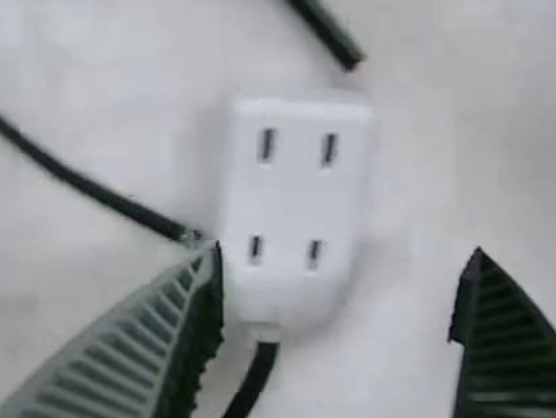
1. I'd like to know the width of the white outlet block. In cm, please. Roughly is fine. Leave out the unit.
3
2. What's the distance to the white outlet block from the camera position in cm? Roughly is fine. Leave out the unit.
13
